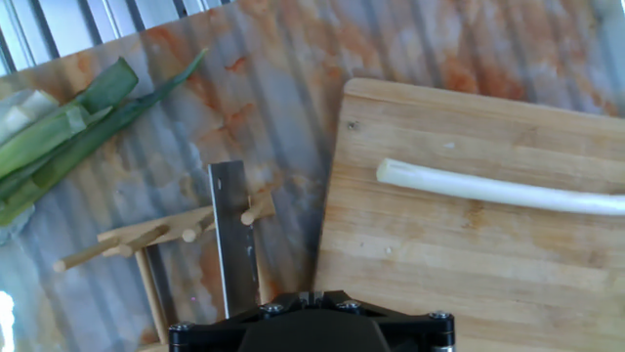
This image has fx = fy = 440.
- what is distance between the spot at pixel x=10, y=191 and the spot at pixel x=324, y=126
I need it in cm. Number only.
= 27.1
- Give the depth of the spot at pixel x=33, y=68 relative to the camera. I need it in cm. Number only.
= 39.6
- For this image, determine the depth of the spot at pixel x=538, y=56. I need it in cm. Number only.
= 41.4
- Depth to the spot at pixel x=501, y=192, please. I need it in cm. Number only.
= 39.0
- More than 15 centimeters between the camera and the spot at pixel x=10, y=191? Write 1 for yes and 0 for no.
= 1
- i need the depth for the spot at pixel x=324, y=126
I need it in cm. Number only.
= 41.0
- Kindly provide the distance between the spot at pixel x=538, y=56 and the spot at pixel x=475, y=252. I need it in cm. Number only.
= 19.3
